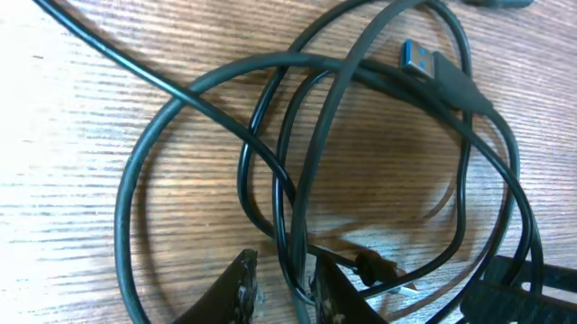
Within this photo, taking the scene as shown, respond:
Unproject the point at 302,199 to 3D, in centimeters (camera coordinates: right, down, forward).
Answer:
(0.4, 1.2, 9.3)

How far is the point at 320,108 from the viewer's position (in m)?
0.10

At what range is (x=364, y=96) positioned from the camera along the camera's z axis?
0.361ft

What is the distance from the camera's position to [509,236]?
16.5 cm

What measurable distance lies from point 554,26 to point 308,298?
0.17m

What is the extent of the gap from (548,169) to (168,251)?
19.9 cm

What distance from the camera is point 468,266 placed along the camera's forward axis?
0.16 meters

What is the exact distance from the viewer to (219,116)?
3.52 inches

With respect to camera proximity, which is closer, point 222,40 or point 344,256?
point 222,40

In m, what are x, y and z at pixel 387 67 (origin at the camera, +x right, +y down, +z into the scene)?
(0.035, -0.034, 0.105)

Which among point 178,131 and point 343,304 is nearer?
point 343,304

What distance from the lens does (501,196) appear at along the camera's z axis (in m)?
0.15

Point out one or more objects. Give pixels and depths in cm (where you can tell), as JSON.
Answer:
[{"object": "blue plug", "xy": [424, 58], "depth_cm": 10.7}, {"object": "cables", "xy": [294, 261]}]

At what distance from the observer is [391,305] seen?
0.469 ft

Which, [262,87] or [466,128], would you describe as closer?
[262,87]

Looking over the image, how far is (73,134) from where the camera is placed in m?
0.08

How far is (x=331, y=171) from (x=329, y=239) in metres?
0.03

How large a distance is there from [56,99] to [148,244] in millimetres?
50
